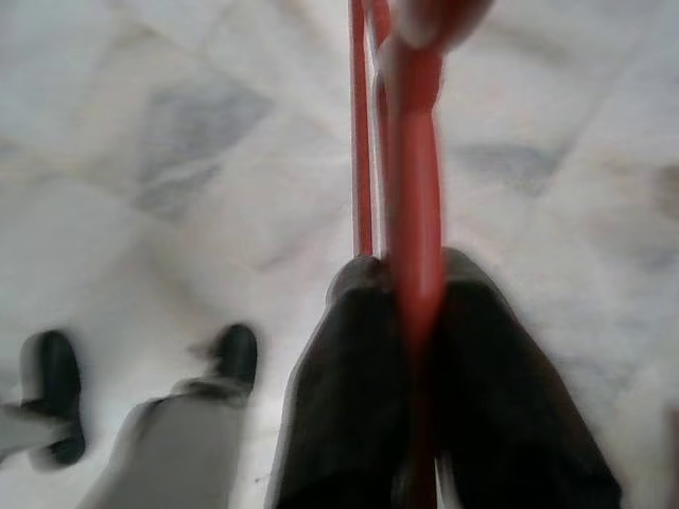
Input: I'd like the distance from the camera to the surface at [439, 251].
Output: ~7.0 cm
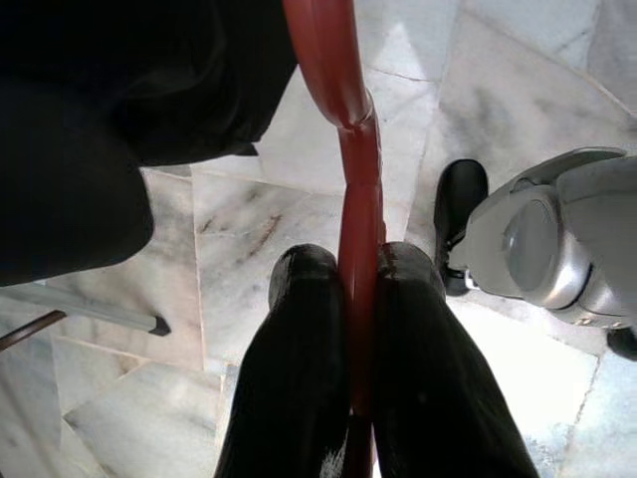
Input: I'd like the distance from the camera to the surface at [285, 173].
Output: ~64.1 cm
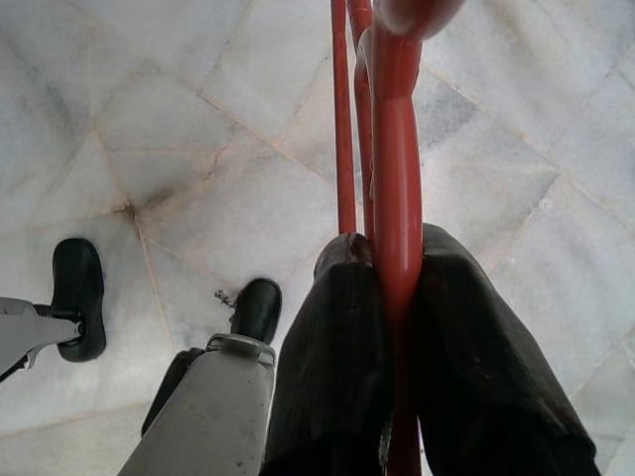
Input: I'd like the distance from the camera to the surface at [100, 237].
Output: ~64.8 cm
